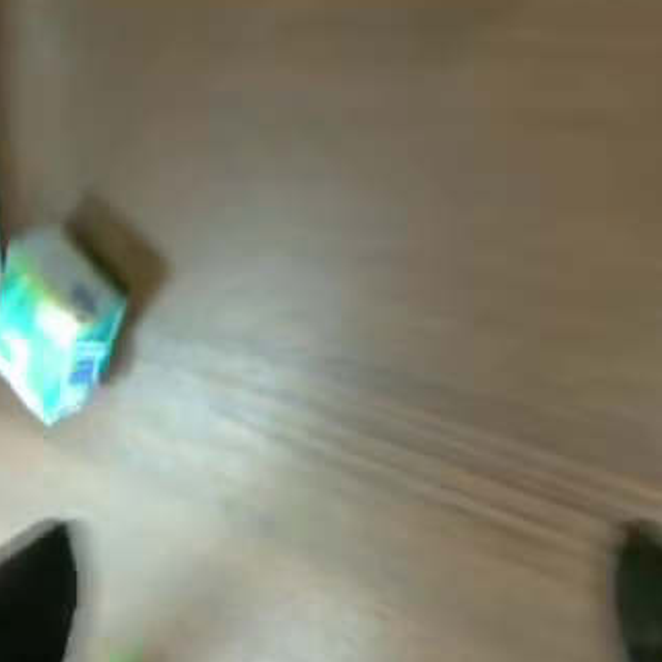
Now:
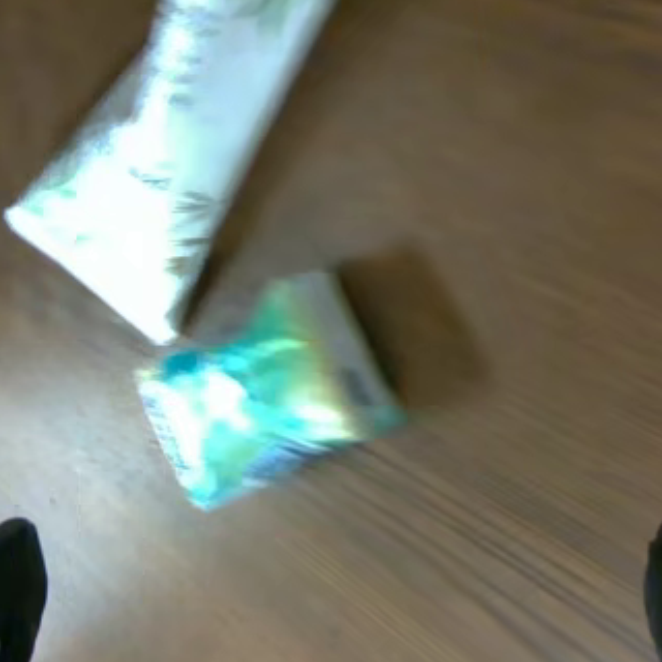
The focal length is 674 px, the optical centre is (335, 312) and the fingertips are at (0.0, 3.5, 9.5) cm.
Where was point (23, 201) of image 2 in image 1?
out of view
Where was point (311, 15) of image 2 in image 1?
out of view
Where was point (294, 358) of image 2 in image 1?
[32, 288]
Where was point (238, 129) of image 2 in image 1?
out of view
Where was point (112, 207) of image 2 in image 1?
out of view
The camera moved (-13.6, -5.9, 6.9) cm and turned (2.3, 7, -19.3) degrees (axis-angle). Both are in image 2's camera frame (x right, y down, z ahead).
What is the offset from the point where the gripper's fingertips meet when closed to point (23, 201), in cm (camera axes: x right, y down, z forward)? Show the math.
Same point in image 1: out of view, so can't triangulate
Estimated depth ≈ 24.5 cm
Right of the camera = (x − centre x) × depth / focal length = (23 − 335) × 24.5 / 674 = -11.3 cm
Down from the camera = (y − centre y) × depth / focal length = (201 − 312) × 24.5 / 674 = -4.0 cm
Offset = (right, down, depth) − fingertips = (-11.3, -4.0, 24.5) − (0.0, 3.5, 9.5) = (-11.3, -7.5, 15.0) cm
Would closing now pinch that exact spot? no
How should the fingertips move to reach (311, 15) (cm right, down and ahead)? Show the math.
Same point in image 1: out of view, so can't triangulate
Estimated depth ≈ 19.2 cm
Right of the camera = (x − centre x) × depth / focal length = (311 − 335) × 19.2 / 674 = -0.7 cm
Down from the camera = (y − centre y) × depth / focal length = (15 − 312) × 19.2 / 674 = -8.5 cm
Offset = (right, down, depth) − fingertips = (-0.7, -8.5, 19.2) − (0.0, 3.5, 9.5) = (-0.7, -12.0, 9.7) cm
Would closing now pinch that exact spot? no
